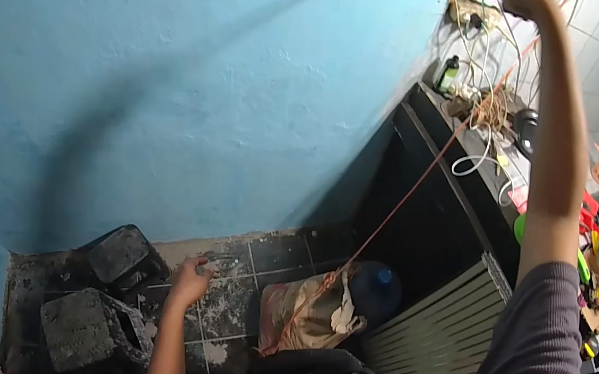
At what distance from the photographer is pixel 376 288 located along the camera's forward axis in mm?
1203

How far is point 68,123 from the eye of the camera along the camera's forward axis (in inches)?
33.24

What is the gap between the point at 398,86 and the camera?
3.485 feet

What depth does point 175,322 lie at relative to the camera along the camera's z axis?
47.8 centimetres

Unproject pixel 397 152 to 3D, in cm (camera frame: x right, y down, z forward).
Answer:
(37.1, -13.0, 122.1)

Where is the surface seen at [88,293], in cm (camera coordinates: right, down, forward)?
(-72.9, 37.2, 94.3)

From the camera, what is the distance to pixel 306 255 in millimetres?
1663

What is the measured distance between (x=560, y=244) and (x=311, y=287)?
1075 millimetres

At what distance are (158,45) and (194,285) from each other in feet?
1.991

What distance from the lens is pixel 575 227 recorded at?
0.870ft

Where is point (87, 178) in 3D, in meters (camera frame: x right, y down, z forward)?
(-0.798, -0.031, 1.071)

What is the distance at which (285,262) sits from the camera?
1.633 m

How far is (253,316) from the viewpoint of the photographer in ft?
4.754

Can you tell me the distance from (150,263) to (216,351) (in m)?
0.518

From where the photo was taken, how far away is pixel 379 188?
142.1cm

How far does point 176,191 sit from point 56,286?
2.894 ft
